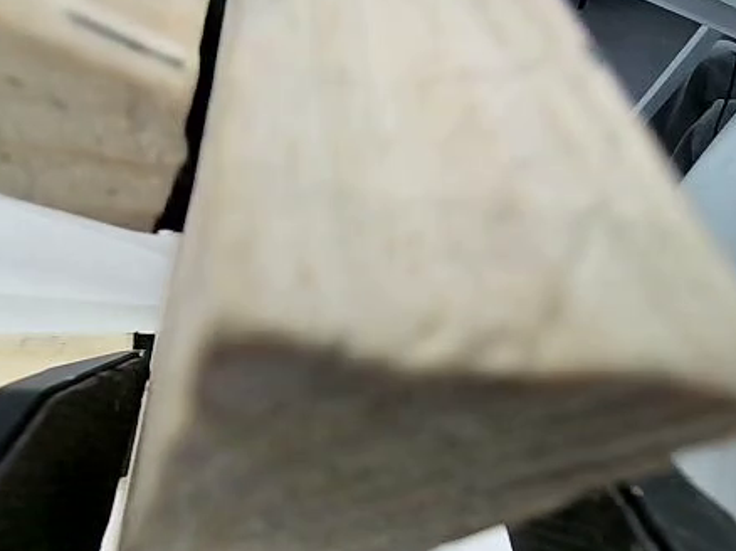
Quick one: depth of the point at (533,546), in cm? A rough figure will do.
Approximately 7 cm
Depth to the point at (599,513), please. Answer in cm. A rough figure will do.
Approximately 6 cm
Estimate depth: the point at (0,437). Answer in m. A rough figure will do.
Approximately 0.05 m
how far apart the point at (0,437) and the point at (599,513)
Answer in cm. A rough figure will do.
Approximately 7 cm
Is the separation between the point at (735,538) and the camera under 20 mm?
No
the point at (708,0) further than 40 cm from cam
Yes
